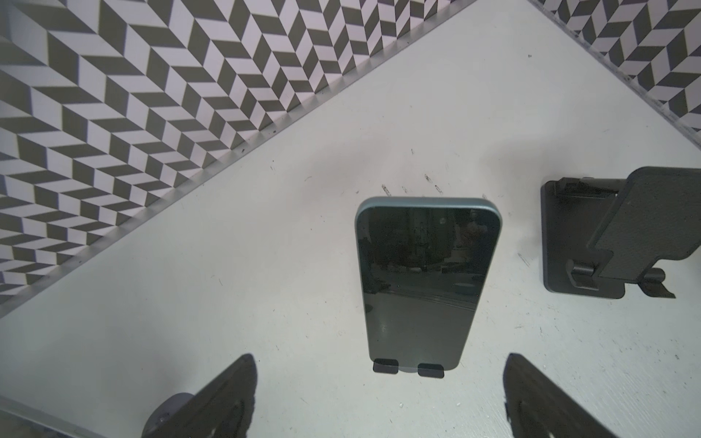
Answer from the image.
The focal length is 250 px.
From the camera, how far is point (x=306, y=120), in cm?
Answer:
Close to 34.8 centimeters.
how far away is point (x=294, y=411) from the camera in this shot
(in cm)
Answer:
The depth is 25.9 centimeters.
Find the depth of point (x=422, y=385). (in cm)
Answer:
It's about 24.7 centimeters away.
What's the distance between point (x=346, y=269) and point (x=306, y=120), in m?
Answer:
Looks like 0.211 meters.
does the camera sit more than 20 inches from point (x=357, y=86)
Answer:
no
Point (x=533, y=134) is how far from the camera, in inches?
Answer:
Somewhere near 11.4 inches.
